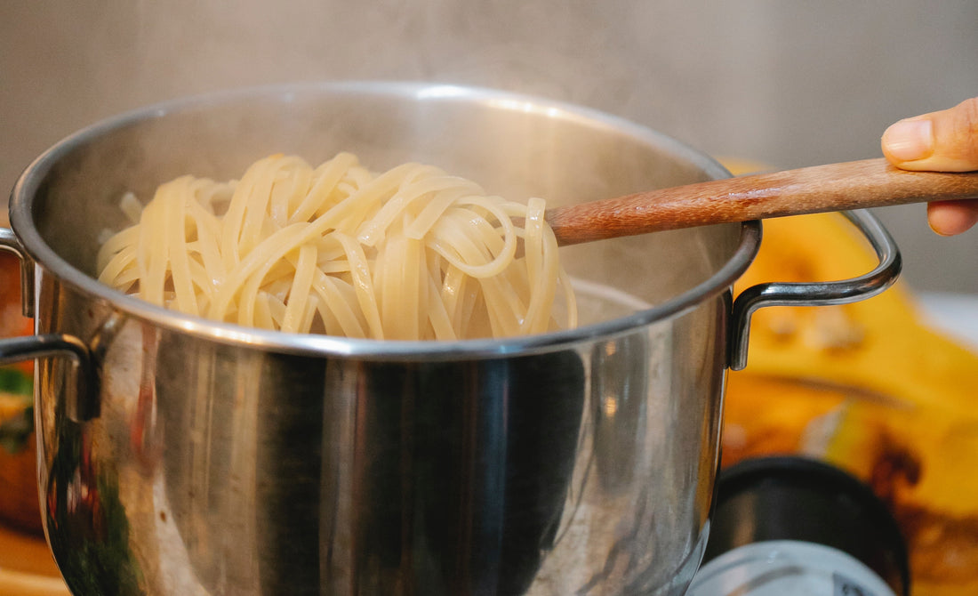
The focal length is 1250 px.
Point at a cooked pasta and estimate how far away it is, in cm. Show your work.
Pixel: (343, 254)
Opposite edges: (108, 238), (563, 270)
Size in the image = √((563 − 108)² + (270 − 238)²) = 456 px
Actual size ≈ 15.6 cm
Depth = focal length × actual size ÷ size in the image = 1250 × 15.6 ÷ 456 = 42.8 cm
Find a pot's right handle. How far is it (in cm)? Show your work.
Pixel: (818, 289)
Opposite edges: (730, 338), (896, 245)
Size in the image = √((896 − 730)² + (338 − 245)²) = 190 px
Actual size ≈ 5.6 cm
Depth = focal length × actual size ÷ size in the image = 1250 × 5.6 ÷ 190 = 36.8 cm
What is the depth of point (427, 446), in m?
0.314
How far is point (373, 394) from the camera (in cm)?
30.8
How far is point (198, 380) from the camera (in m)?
0.316
